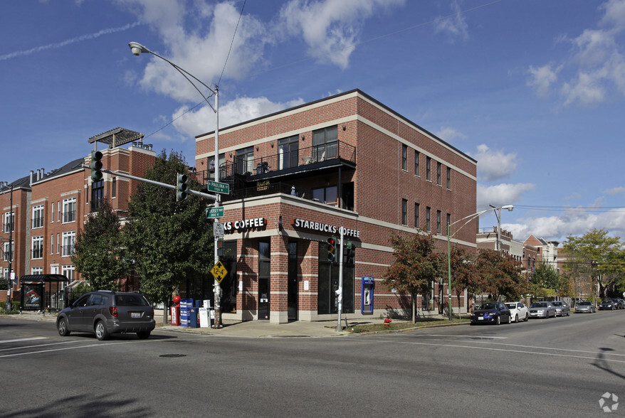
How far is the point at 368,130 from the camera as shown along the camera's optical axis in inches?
1299

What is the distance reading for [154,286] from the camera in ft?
81.3

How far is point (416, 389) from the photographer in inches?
352

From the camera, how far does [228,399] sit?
7.98m

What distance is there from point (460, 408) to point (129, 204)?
22855mm

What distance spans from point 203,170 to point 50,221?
82.6 feet

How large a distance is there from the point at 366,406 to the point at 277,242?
19.2 meters

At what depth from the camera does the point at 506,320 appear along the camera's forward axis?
3338cm

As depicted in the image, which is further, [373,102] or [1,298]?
[1,298]

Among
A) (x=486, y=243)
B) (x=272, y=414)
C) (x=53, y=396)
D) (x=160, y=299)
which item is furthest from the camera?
(x=486, y=243)

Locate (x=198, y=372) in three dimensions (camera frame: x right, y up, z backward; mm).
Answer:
(-2321, -3318, -10523)

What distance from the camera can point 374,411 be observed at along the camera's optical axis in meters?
7.29

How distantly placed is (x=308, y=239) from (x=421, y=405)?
815 inches

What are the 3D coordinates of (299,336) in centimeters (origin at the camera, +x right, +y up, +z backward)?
(-55, -536, -2172)

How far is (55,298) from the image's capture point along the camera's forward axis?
42062mm

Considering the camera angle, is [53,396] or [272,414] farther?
[53,396]

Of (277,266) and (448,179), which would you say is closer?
(277,266)

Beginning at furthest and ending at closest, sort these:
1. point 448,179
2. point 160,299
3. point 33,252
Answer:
1. point 33,252
2. point 448,179
3. point 160,299

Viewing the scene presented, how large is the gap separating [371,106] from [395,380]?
25.7 meters

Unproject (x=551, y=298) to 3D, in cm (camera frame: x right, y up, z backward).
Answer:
(3342, -1250, -7250)

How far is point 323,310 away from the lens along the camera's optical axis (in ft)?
95.4

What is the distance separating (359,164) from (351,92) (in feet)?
14.8

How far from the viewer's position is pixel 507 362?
43.1 ft
